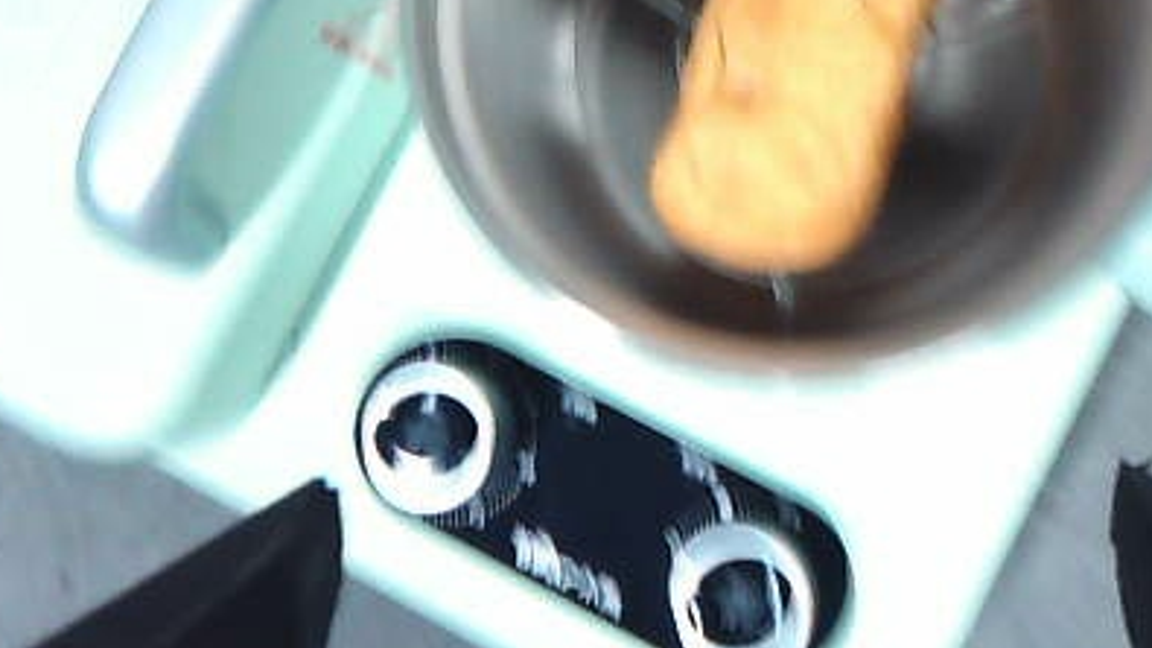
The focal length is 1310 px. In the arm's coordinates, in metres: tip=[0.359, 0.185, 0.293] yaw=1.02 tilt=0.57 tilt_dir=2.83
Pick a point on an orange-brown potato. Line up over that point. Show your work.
Orange-brown potato: pixel (806, 51)
Spot straight below the gripper: (845, 475)
Gap right in the image ≈ -0.003 m
Gap up in the image ≈ 0.081 m
Image right, in the arm's axes = (cos(yaw), sin(yaw)) = (cos(1.02), sin(1.02)) = (0.523, 0.852)
Image up, in the arm's axes = (-sin(yaw), cos(yaw)) = (-0.852, 0.523)
Move = gap right × image right + gap up × image up = -0.003 × (0.523, 0.852) + 0.081 × (-0.852, 0.523) = (-0.071, 0.040) m
New position = tip + move = (0.359, 0.185) + (-0.071, 0.040) = (0.288, 0.225) m
Length of the move = √((-0.071)² + 0.040²) = 0.081 m
Lined up to begin with (within 0.02 m)? 0.081 ≥ 0.02, so no
